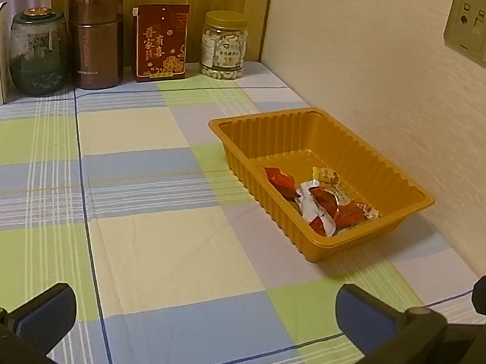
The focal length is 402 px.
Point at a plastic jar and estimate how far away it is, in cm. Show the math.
Pixel: (224, 45)
Opposite edges: (201, 42), (246, 46)
Apparent size = sqrt((246 - 201)**2 + (46 - 42)**2) = 45 px
True size ~ 9.8 cm
Distance = focal length * true size / apparent size = 402 * 9.8 / 45 = 87.5 cm
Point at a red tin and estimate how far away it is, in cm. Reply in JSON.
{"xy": [162, 42], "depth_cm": 77.4}
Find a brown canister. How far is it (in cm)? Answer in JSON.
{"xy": [97, 39], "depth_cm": 72.3}
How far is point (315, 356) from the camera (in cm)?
35.3
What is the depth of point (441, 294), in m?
0.420
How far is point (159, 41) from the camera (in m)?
0.772
